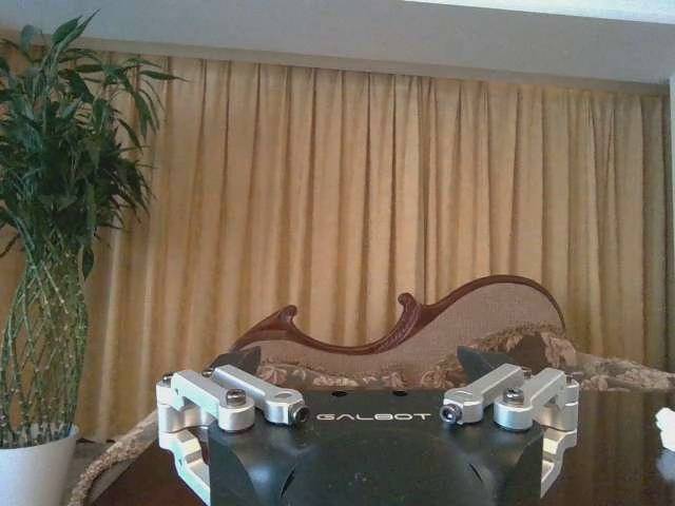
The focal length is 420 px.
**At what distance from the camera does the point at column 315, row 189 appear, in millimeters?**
2542 millimeters

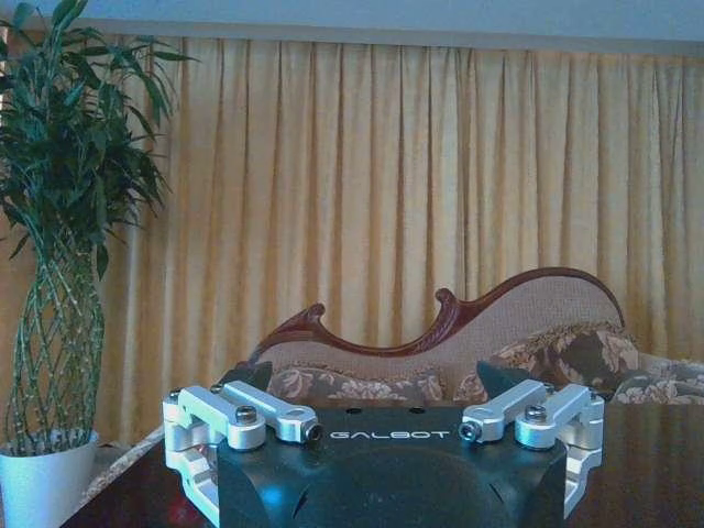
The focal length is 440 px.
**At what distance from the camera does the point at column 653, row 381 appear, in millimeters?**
1287 millimeters

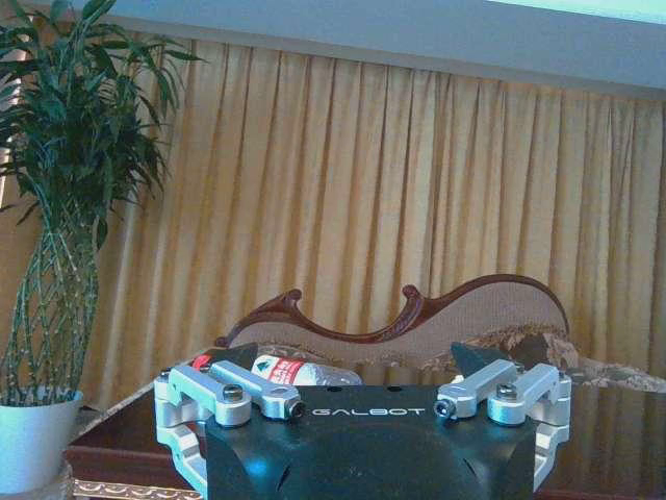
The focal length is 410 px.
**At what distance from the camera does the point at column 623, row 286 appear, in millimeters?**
2649 millimeters

